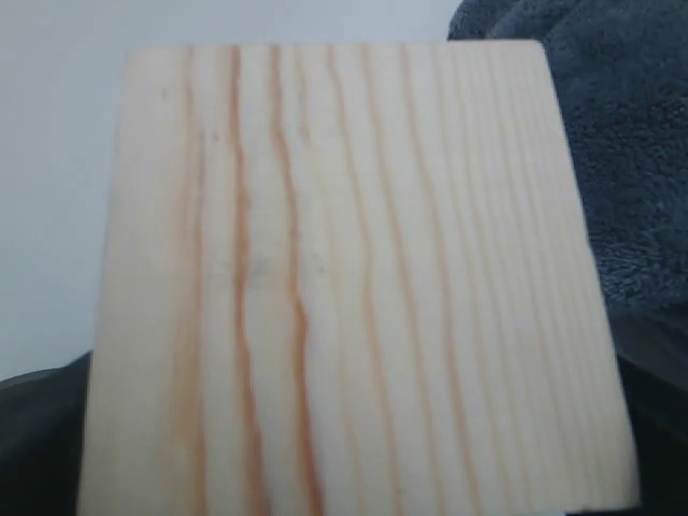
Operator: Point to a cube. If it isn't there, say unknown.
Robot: (344, 290)
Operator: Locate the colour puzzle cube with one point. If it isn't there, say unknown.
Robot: unknown
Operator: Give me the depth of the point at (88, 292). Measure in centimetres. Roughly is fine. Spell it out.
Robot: Twenty-six centimetres.
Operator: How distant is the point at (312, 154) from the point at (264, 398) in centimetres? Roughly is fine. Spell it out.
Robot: Three centimetres.
